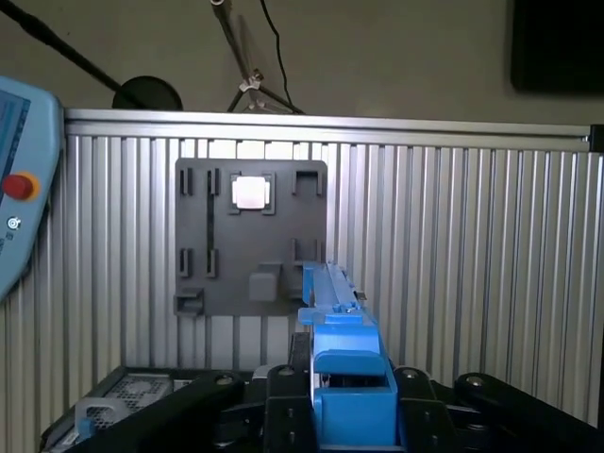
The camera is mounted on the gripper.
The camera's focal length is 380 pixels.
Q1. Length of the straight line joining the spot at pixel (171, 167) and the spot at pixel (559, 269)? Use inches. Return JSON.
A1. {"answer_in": 22.5}

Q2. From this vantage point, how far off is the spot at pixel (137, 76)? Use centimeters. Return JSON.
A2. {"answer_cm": 127.5}

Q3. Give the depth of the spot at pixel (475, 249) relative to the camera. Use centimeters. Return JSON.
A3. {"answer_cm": 53.2}

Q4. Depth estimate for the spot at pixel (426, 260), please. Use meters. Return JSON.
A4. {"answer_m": 0.530}

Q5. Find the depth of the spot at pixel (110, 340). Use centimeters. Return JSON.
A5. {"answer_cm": 51.3}

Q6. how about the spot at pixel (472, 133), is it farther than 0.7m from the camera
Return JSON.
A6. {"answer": false}

